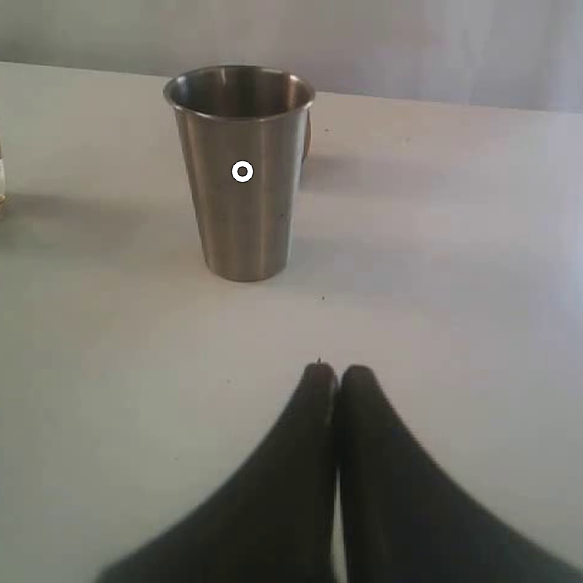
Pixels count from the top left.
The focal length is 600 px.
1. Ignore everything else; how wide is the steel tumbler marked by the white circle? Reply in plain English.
I'd put it at 7.4 cm.
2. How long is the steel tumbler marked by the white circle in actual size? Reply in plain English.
I make the steel tumbler marked by the white circle about 13.7 cm.
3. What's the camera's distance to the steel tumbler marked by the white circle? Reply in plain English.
I'd say 34.3 cm.
